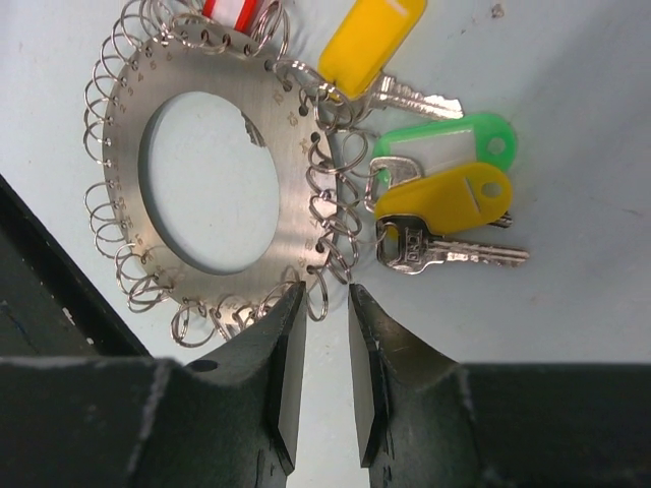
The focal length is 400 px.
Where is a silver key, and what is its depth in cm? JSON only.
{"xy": [385, 94], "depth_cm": 14.3}
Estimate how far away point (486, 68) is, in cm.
12.7
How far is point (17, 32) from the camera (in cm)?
23.4
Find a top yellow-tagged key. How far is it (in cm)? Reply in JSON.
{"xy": [376, 25], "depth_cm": 13.4}
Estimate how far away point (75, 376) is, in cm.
3.4
